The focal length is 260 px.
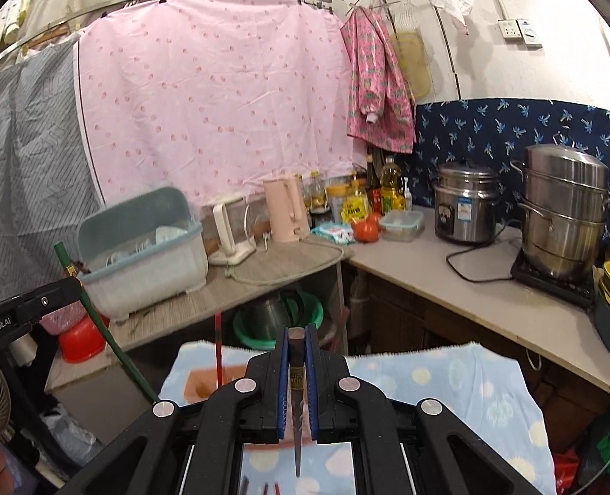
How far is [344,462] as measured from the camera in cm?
28.3

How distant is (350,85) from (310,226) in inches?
26.76

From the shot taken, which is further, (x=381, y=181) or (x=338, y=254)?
(x=381, y=181)

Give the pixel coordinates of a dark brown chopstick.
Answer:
(297,391)

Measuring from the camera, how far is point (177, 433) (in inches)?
2.19

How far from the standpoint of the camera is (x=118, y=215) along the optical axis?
691mm

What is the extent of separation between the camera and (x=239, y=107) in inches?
35.22

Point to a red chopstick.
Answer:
(218, 345)

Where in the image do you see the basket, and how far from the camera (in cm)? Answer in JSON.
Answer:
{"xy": [206, 381], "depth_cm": 32.9}

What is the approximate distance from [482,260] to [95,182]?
129.0cm

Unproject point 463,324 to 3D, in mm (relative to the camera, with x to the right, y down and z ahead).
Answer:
(430, 198, 602)

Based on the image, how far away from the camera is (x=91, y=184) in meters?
0.673

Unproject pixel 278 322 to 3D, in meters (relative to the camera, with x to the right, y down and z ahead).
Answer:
(-0.094, 0.266, 0.910)

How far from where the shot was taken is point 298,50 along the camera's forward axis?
0.958 m

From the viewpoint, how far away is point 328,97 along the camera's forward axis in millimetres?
1109

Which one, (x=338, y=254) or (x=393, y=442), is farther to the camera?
(x=338, y=254)

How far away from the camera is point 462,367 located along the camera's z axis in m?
0.376

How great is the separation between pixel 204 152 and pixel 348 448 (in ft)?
3.144

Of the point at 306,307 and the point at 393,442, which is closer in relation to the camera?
the point at 393,442
